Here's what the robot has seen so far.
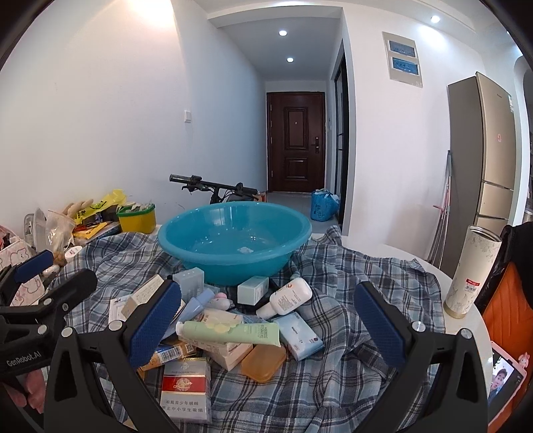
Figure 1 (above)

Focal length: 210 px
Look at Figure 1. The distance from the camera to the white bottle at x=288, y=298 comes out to 28.5 centimeters.
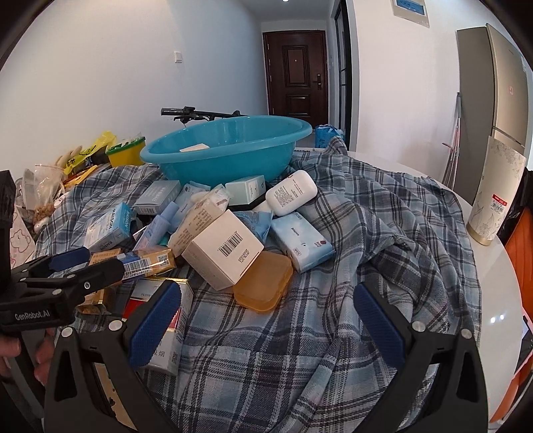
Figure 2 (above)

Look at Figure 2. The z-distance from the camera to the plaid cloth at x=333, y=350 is 11.8 centimeters.
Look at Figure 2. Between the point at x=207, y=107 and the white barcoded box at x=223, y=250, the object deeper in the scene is the point at x=207, y=107.
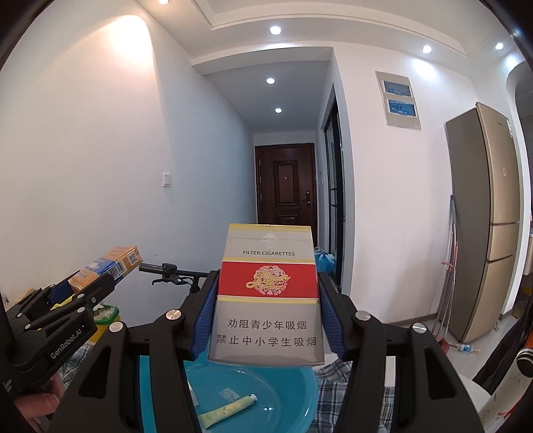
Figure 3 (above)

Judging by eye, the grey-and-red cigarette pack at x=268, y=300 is 10.0 centimeters from the camera.
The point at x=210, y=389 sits 30.8 centimeters from the camera.
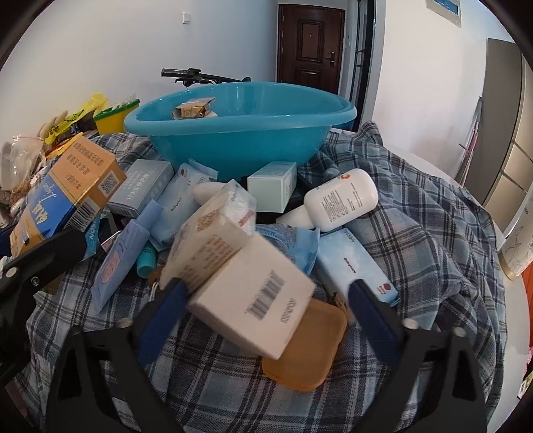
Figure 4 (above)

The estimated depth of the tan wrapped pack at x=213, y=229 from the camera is 9.9 centimeters.
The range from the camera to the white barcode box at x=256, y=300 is 9.3 centimeters.
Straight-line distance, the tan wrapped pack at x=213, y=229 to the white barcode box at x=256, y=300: 4.0 centimeters.
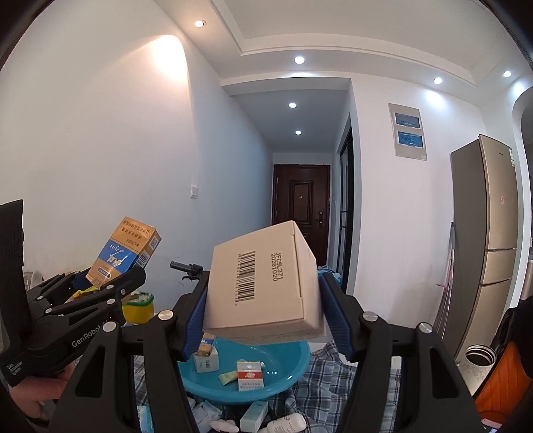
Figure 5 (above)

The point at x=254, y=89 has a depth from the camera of 178.2 centimeters.
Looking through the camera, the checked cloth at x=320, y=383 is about 34.9 centimeters away.
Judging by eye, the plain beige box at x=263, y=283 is 8.1 centimeters from the camera.
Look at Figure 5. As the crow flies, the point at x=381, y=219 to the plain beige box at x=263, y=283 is 161.2 centimeters.
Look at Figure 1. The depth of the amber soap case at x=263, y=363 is 21.3 centimeters.
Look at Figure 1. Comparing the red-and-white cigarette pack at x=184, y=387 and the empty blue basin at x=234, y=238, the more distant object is the empty blue basin.
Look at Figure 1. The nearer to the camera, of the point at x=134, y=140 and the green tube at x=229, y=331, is the green tube at x=229, y=331.
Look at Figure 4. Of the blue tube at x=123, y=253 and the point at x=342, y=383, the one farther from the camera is the blue tube at x=123, y=253.
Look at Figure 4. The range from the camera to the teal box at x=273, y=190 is 15.4 centimeters.
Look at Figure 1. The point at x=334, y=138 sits 305.2 centimeters from the camera.
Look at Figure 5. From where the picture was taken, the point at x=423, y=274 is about 132.0 centimeters away.
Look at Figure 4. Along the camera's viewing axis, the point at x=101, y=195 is 8.3 centimeters out.
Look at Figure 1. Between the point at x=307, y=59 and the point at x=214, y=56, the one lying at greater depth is the point at x=307, y=59.
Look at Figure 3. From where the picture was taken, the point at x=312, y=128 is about 362.8 centimeters away.
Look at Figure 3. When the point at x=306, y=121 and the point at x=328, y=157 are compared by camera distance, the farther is the point at x=306, y=121.
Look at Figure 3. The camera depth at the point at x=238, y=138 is 292.2 centimeters.
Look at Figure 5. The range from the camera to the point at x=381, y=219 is 141.5 centimeters.
